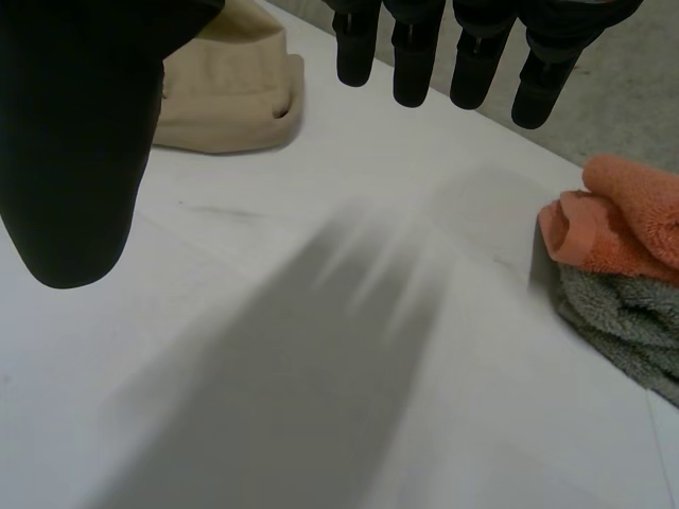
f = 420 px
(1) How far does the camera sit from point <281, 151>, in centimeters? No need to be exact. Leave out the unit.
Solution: 34
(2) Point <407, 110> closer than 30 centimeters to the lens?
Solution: nope
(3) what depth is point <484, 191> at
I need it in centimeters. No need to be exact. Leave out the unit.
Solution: 41
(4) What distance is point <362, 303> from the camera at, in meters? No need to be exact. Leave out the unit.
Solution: 0.24
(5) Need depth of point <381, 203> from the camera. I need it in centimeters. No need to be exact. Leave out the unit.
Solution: 33
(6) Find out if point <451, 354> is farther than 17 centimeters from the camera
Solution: yep
